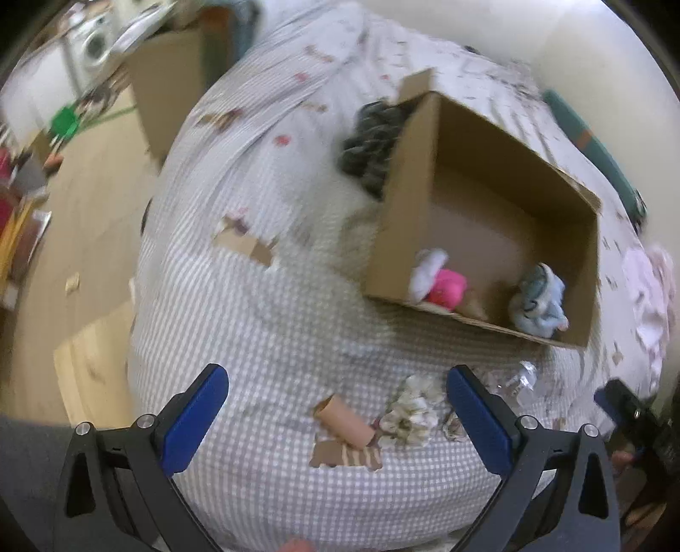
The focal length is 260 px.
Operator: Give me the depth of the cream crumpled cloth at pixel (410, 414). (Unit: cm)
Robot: 19.7
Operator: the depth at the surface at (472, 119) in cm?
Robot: 17.9
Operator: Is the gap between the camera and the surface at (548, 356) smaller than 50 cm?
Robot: yep
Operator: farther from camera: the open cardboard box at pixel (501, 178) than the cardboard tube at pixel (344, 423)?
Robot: yep
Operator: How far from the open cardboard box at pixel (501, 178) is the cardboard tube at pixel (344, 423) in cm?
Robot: 31.6
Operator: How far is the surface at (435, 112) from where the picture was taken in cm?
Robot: 16.3
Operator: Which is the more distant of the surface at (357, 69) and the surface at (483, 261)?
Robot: surface at (357, 69)
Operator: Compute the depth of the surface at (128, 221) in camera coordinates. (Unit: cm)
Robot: 70.7
